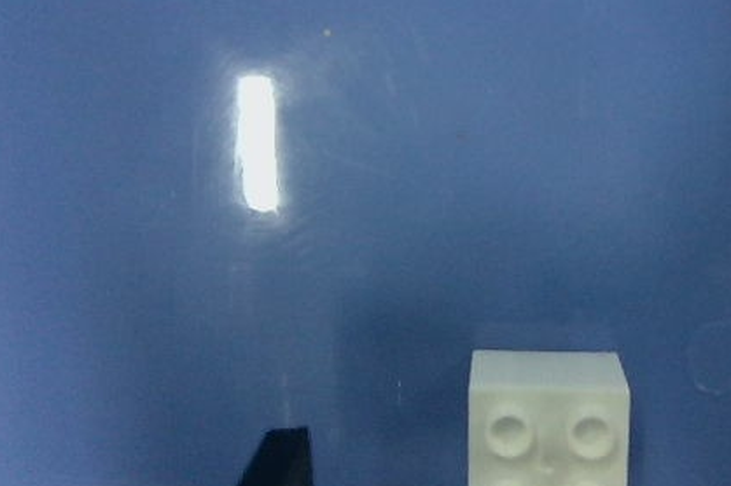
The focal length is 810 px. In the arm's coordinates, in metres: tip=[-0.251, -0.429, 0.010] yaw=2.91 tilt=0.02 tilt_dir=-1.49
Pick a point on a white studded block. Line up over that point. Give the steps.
White studded block: pixel (548, 411)
Where the gripper would land: (551, 439)
Gap right in the picture ≈ 0.000 m
Gap up in the picture ≈ 0.006 m
Picture right, in the arm's axes = (cos(yaw), sin(yaw)) = (cos(2.91), sin(2.91)) = (-0.973, 0.230)
Picture up, in the arm's axes = (-sin(yaw), cos(yaw)) = (-0.230, -0.973)
Move = gap right × picture right + gap up × picture up = 0.000 × (-0.973, 0.230) + 0.006 × (-0.230, -0.973) = (-0.001, -0.006) m
Goal = tip + move = (-0.251, -0.429) + (-0.001, -0.006) = (-0.252, -0.435) m
Distance to move = √((-0.001)² + (-0.006)²) = 0.006 m
Lined up to begin with (within 0.02 m)? 0.006 < 0.02, so yes
